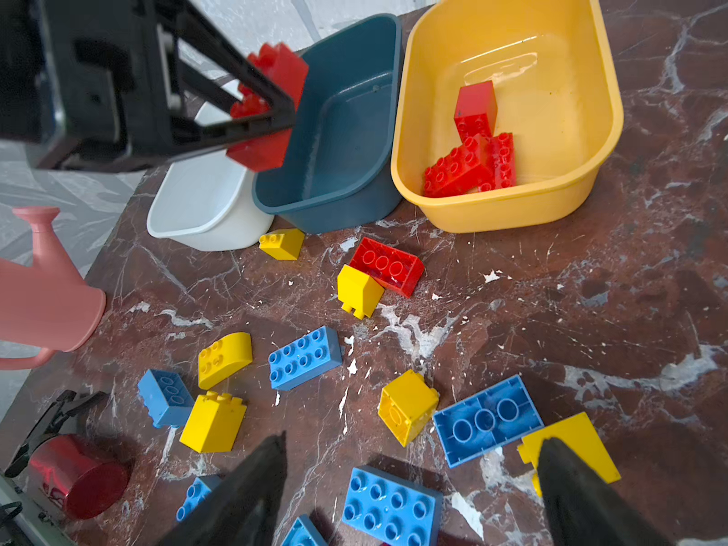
(1) Which way does the blue brick @ (493, 417) slide in the picture if it's pulled toward the blue lego @ (308, 357), right or left?
Solution: left
(2) If the robot turned its wrist camera as little as possible so that the blue brick @ (493, 417) just slipped out of view, would it turn right or left?
Solution: left
